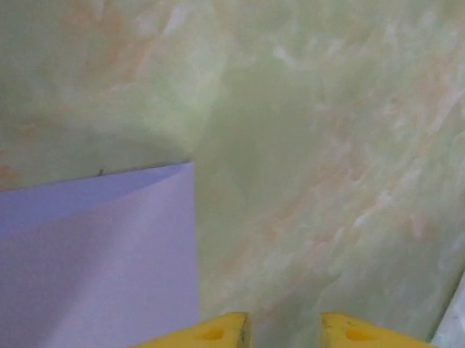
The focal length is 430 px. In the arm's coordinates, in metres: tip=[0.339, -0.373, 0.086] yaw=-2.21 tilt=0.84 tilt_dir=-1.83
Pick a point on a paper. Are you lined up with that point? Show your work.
Paper: at (53, 276)
Where the gripper would land if it went straight down: (137, 228)
Error right in the picture ≈ -0.027 m
Error up in the picture ≈ -0.007 m
Picture right, in the arm's axes = (cos(yaw), sin(yaw)) = (cos(-2.21), sin(-2.21)) = (-0.597, -0.803)
Picture up, in the arm's axes = (-sin(yaw), cos(yaw)) = (0.803, -0.597)
Move = error right * picture right + error up * picture up = -0.027 * (-0.597, -0.803) + (-0.007) * (0.803, -0.597) = (0.010, 0.026) m
New position = tip + move = (0.339, -0.373) + (0.010, 0.026) = (0.349, -0.347) m
Length of the move = sqrt(0.010^2 + 0.026^2) = 0.028 m
Lined up (within 0.02 m)? 0.028 >= 0.02, so no
